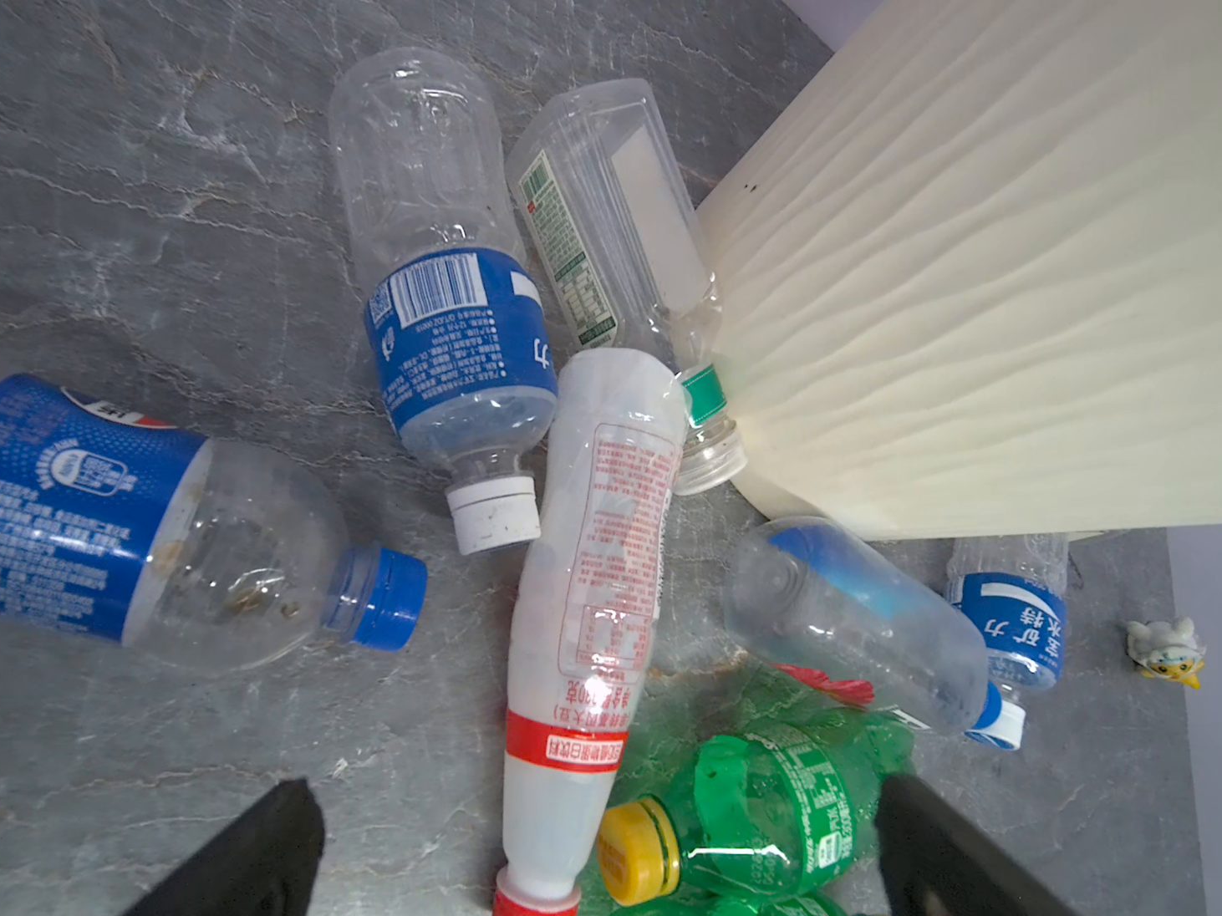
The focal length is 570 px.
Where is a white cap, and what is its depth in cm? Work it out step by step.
Pixel: (495, 506)
Edges: (454, 522), (536, 504)
Span in pixels = sqrt((536 - 454)^2 + (522 - 504)^2) = 84 px
Real span: about 2.8 cm
Distance from the camera = focal length * real span / span in pixels = 570 * 2.8 / 84 = 19.0 cm
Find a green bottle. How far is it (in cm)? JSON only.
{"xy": [756, 826], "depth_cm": 21.7}
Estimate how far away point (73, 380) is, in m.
0.18
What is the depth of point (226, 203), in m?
0.21
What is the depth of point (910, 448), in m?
0.22
